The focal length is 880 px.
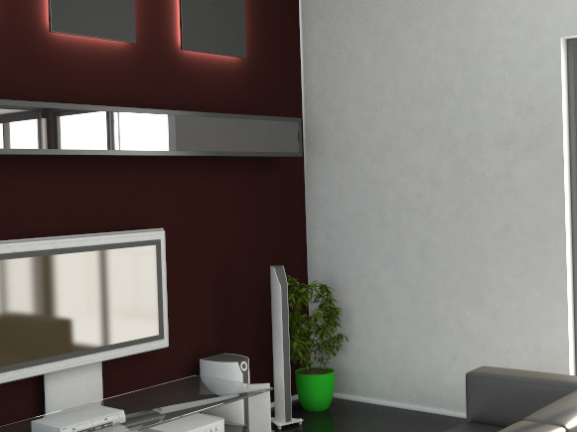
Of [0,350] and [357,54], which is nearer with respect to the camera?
[0,350]

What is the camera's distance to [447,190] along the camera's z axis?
6.55 meters

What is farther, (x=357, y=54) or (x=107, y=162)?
(x=357, y=54)

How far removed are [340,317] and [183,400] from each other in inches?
79.4

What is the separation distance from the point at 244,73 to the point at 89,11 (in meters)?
1.54

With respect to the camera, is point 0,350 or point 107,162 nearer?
point 0,350

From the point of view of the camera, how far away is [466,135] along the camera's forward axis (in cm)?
643

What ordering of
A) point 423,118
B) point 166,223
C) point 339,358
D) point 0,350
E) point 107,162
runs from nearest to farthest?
1. point 0,350
2. point 107,162
3. point 166,223
4. point 423,118
5. point 339,358

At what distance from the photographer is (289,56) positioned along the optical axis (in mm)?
7248

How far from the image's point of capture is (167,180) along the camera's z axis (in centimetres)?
620

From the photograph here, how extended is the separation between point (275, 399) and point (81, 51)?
2.85 m

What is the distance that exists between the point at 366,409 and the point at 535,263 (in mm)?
1771

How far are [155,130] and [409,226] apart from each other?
7.16 feet

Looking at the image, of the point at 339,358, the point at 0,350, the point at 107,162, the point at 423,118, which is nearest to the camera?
the point at 0,350

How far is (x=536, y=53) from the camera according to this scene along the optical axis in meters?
6.05

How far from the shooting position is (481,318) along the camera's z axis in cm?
642

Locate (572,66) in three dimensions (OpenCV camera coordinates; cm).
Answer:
(194, -103, 600)

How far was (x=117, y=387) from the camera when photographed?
585cm

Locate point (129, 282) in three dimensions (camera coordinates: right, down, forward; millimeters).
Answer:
(-1022, 427, 5678)

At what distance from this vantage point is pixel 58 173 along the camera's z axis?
18.0ft

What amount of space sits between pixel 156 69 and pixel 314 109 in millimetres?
1644

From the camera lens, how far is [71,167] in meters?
5.56

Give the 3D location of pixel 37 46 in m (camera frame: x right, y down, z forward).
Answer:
(-1.54, -1.04, 5.37)
